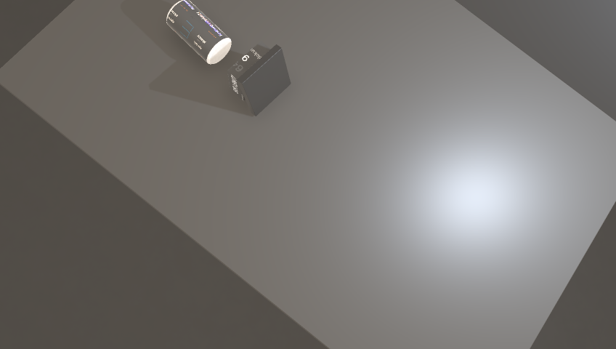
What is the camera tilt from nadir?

about 14°

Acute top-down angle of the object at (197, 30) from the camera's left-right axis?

about 44°

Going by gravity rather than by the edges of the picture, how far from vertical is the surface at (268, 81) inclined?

about 19°

